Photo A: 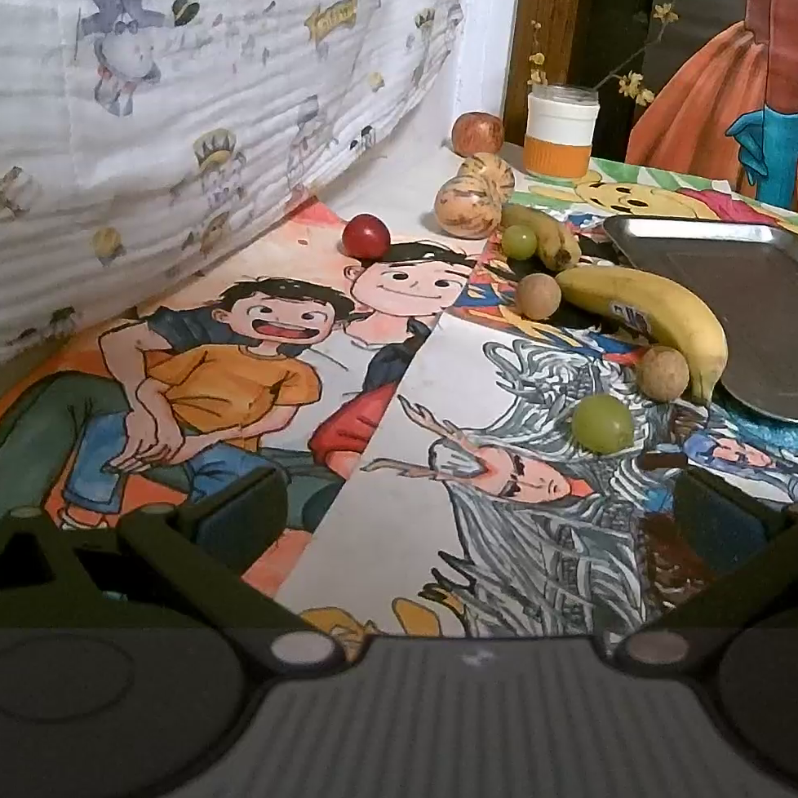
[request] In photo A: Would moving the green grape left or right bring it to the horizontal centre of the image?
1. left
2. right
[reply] 1
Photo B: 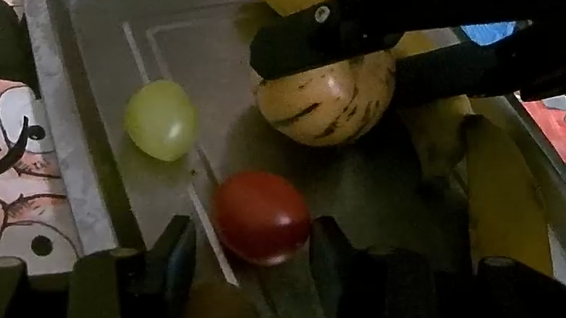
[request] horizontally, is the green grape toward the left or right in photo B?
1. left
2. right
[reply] 1
